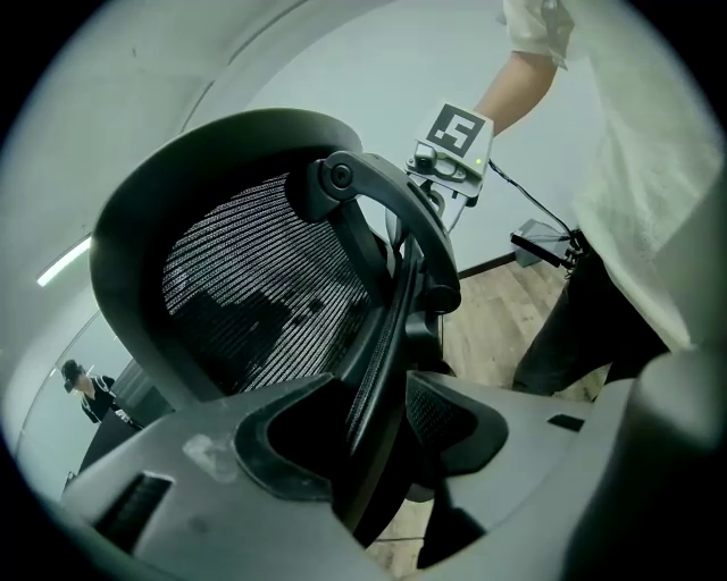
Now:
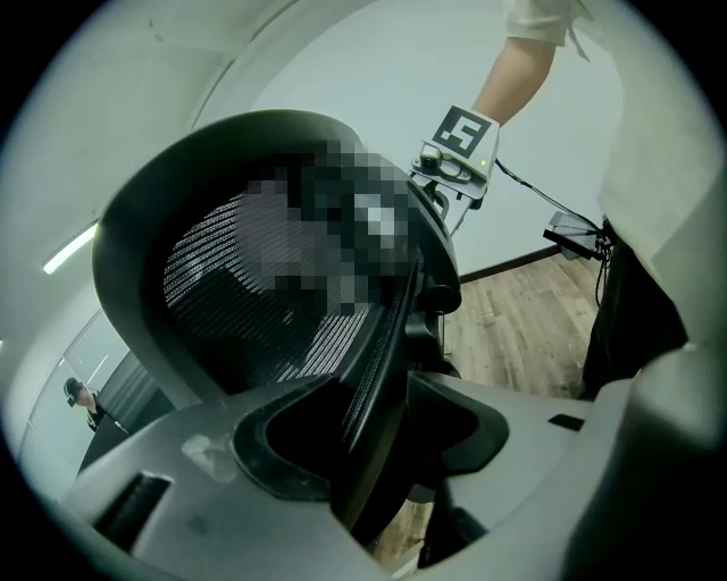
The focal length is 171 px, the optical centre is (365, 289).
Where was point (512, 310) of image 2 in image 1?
[461, 316]
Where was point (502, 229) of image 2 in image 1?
[454, 242]
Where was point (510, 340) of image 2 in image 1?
[456, 344]
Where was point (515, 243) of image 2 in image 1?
[467, 254]
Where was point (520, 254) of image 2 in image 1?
[474, 264]
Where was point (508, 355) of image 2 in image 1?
[452, 358]
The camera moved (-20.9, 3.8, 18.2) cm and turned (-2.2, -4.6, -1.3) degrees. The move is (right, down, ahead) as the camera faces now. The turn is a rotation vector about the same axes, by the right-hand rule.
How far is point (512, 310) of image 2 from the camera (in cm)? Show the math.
In image 1: (461, 316)
Lens distortion: too large to triangulate
Depth: about 102.2 cm
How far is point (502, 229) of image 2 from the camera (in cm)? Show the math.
In image 1: (454, 242)
Lens distortion: too large to triangulate
Depth: about 115.8 cm
